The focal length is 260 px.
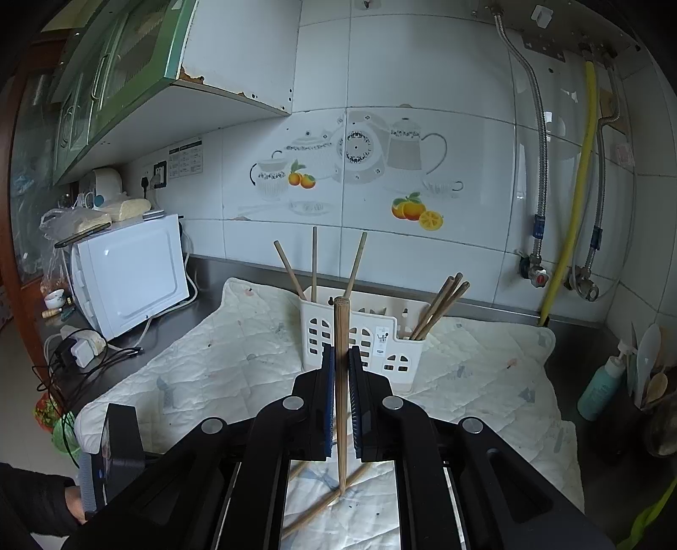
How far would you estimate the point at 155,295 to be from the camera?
54.9 centimetres

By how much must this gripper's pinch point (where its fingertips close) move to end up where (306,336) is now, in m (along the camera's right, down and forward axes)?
(-0.051, 0.041, 0.276)

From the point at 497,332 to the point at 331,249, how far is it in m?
0.38

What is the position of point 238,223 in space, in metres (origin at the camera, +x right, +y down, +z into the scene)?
(-0.247, -0.162, 0.605)

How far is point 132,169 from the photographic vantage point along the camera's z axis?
0.70 m

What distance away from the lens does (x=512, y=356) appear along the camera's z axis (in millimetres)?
437

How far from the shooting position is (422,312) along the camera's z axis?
0.39 meters

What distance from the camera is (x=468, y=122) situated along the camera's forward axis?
357 millimetres

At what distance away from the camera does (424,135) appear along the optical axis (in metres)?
0.40

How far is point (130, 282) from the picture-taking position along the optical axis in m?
0.47

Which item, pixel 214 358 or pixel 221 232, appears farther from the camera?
pixel 221 232

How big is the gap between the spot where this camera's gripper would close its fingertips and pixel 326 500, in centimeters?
22.1

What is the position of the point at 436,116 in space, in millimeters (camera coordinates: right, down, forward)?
(180, -313, 374)

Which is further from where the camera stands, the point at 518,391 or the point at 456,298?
the point at 518,391

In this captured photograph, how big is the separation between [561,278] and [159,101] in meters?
0.77

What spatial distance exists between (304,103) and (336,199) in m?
0.23

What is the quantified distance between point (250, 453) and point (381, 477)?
11.11 inches

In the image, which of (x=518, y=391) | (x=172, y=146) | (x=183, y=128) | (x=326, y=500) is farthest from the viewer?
(x=172, y=146)

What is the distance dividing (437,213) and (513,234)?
155 mm

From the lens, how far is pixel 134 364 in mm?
404

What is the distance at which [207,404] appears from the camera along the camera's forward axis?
338 millimetres

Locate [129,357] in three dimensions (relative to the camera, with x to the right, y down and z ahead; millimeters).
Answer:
(-456, 151, 419)

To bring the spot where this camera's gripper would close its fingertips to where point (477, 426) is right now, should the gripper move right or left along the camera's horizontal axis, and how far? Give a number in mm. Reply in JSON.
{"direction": "right", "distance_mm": 39}

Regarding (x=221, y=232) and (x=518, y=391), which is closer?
(x=518, y=391)

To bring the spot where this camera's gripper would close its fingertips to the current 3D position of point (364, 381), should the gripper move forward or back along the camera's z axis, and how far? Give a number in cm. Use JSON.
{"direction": "back", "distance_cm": 4.1}

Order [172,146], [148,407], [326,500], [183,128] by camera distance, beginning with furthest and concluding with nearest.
[172,146]
[183,128]
[148,407]
[326,500]

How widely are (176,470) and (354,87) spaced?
1.874 ft
